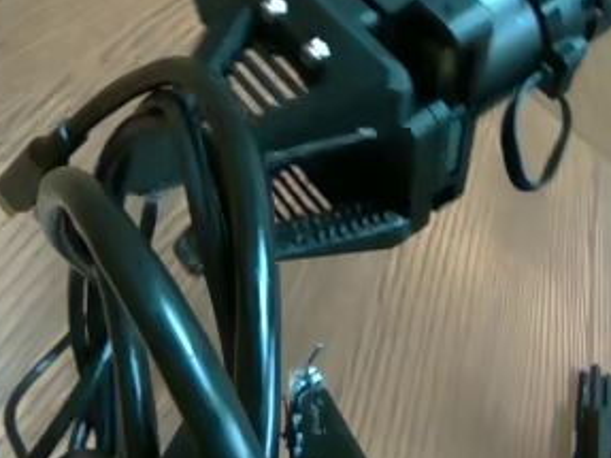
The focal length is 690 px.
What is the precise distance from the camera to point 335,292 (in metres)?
0.52

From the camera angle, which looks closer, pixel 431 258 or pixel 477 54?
pixel 477 54

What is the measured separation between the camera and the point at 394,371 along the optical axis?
50.8 cm

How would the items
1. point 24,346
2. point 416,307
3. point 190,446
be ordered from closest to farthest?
1. point 190,446
2. point 24,346
3. point 416,307

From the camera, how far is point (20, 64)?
47.2 centimetres

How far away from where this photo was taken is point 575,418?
0.59m

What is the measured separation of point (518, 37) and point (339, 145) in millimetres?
70

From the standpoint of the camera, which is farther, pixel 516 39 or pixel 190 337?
pixel 516 39

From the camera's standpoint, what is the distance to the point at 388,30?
182mm

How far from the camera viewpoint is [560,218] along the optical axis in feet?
2.51

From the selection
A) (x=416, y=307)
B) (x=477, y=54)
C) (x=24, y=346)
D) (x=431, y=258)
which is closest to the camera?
(x=477, y=54)

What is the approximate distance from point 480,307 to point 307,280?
0.17m

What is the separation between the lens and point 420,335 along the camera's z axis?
1.788 ft

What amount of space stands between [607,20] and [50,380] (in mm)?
313

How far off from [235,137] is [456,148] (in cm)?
13.0

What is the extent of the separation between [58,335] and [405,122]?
27.1 centimetres

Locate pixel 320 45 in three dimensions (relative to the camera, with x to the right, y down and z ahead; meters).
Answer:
(0.004, -0.048, 0.180)

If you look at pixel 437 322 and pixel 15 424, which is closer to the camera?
pixel 15 424

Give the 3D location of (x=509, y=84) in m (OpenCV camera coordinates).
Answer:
(0.063, -0.045, 0.215)

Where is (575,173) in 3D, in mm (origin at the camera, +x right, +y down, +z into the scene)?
(328, -68, 852)

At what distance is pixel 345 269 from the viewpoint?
0.54 metres

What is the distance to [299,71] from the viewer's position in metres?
0.19

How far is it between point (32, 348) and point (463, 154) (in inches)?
10.36
